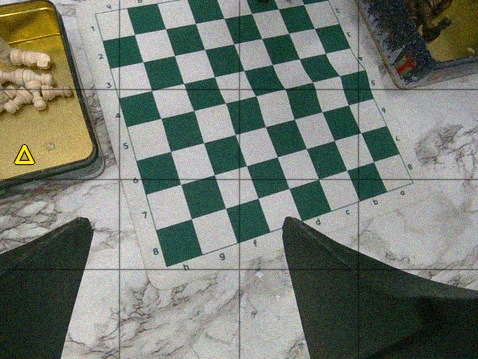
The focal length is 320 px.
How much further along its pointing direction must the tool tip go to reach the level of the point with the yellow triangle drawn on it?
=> roughly 5.8 inches
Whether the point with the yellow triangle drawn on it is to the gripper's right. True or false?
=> false
